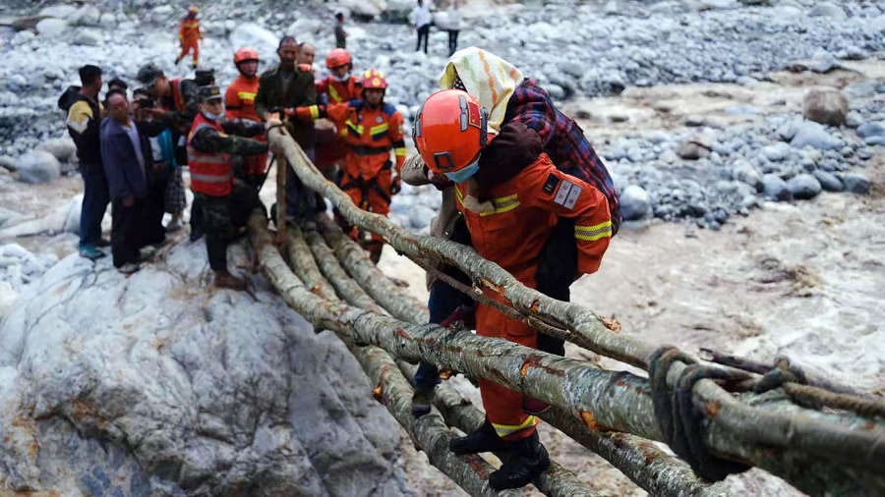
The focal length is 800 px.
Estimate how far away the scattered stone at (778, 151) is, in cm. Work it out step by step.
Endpoints: (764, 156), (790, 147)
True span ≈ 34.6 cm
Apparent span = √((790 − 764)² + (156 − 147)²) = 28 px
Depth = focal length × true span / apparent span = 800 × 34.6 / 28 = 988.6 cm
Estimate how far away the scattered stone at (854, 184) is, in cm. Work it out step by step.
Endpoints: (842, 181), (871, 184)
True span ≈ 33.6 cm
Apparent span = √((871 − 842)² + (184 − 181)²) = 29 px
Depth = focal length × true span / apparent span = 800 × 33.6 / 29 = 926.9 cm
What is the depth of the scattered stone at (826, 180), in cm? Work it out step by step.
Endpoints: (813, 175), (843, 185)
True span ≈ 36.8 cm
Apparent span = √((843 − 813)² + (185 − 175)²) = 32 px
Depth = focal length × true span / apparent span = 800 × 36.8 / 32 = 920.0 cm
